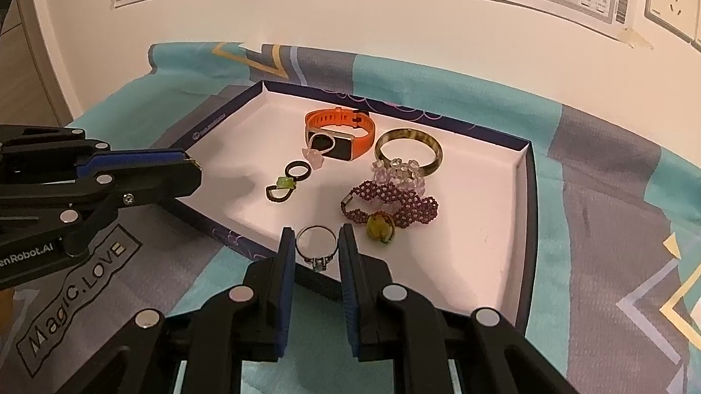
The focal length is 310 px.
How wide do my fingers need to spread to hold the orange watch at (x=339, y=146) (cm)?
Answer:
6.2 centimeters, roughly.
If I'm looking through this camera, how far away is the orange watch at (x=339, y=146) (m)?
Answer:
0.264 meters.
